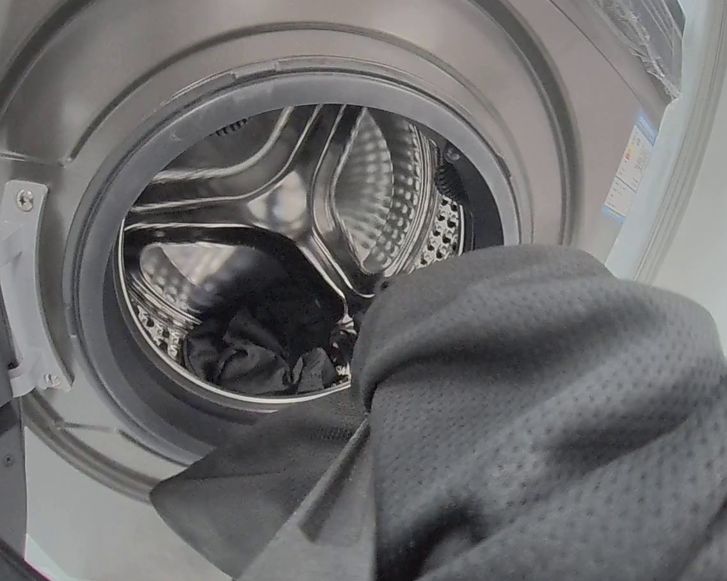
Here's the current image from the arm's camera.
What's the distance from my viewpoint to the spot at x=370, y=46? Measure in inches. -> That's 5.6 in.
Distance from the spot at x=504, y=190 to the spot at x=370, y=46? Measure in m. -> Around 0.130 m, point to point.
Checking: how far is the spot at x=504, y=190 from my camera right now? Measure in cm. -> It's 20.9 cm away.
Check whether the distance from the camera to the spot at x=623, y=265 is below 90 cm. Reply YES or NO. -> NO
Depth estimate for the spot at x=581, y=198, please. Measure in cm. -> It's 23.9 cm away.
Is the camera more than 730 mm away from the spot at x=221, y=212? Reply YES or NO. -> NO
